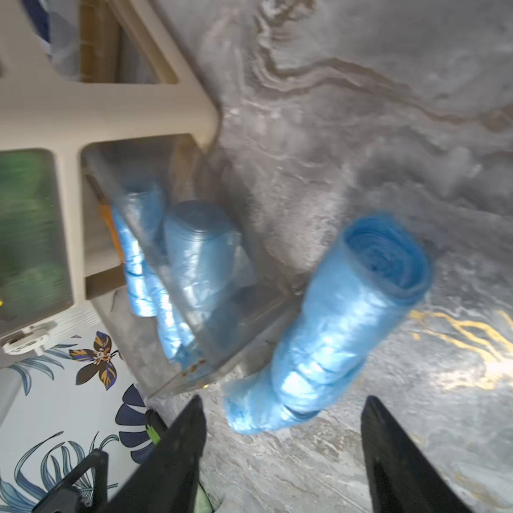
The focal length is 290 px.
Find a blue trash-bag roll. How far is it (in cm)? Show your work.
Pixel: (202, 237)
Edge pixels: (194, 200), (215, 304)
Apparent size = √((215 − 194)² + (304 − 200)²) = 106 px
True size ≈ 5.6 cm
Distance = focal length × true size ÷ apparent size = 290 × 5.6 ÷ 106 = 15.3 cm
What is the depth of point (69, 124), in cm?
12.1
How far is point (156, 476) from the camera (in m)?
0.06
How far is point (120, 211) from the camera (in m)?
0.13
